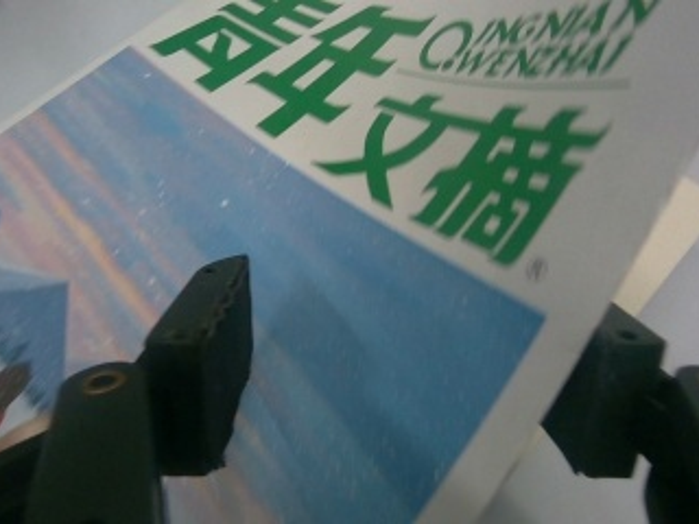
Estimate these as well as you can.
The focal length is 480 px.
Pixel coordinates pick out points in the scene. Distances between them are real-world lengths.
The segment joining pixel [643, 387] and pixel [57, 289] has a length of 13.5cm.
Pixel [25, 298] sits 11.7cm from the camera.
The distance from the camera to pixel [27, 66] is 19.1cm.
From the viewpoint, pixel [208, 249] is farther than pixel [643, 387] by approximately 3.9cm.
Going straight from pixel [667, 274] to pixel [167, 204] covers 14.5cm.
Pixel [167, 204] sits 13.8cm from the camera.
